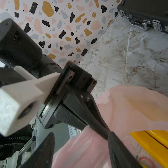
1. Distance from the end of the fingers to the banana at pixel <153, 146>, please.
approx 21.8 centimeters
